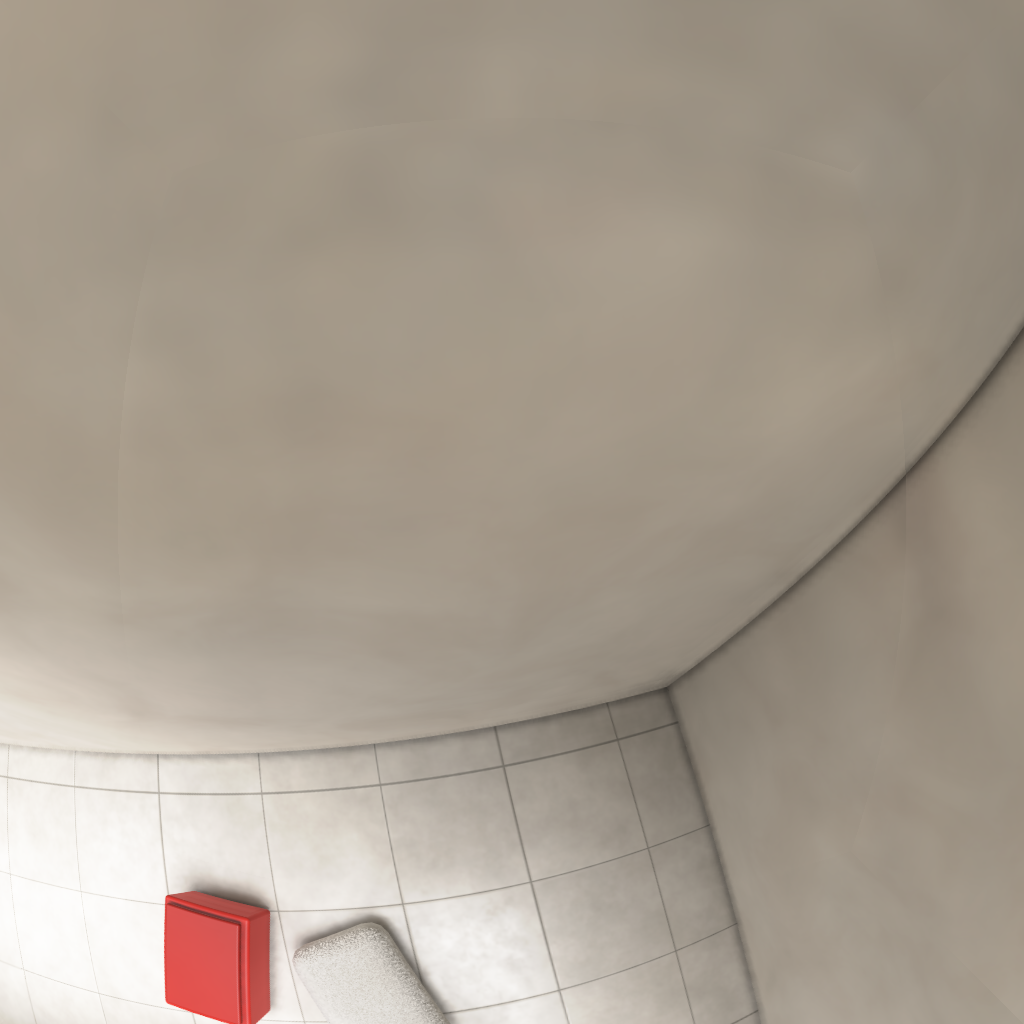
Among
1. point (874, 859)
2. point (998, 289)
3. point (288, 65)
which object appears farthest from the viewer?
point (874, 859)

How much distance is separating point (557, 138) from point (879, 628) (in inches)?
39.19

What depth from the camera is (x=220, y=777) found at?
129.8 cm

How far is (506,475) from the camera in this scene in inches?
18.77

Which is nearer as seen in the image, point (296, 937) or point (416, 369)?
point (416, 369)

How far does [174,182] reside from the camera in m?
0.189

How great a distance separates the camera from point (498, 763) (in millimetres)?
1479

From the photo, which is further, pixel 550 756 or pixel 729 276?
pixel 550 756

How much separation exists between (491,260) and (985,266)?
555 mm

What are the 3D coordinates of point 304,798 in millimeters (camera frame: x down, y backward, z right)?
(908, -1318, -657)

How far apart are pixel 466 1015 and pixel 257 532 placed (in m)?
1.580

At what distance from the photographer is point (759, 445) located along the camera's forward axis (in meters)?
0.529

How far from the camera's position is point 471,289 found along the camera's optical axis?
0.305 metres

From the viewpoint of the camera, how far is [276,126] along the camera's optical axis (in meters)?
0.186

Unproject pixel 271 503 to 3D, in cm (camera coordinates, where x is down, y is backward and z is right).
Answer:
(-0.8, -43.1, -22.4)

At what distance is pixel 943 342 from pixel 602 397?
46.6 cm

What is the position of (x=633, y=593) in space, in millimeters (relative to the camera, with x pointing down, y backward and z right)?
(135, -810, 202)

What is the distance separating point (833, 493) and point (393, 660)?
0.788 meters

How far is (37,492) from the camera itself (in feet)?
1.068

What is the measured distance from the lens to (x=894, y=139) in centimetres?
22.5

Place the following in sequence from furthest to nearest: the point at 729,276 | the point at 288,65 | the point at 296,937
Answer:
the point at 296,937, the point at 729,276, the point at 288,65

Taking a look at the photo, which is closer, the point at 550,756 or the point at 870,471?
the point at 870,471

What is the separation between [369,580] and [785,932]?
154.4 centimetres
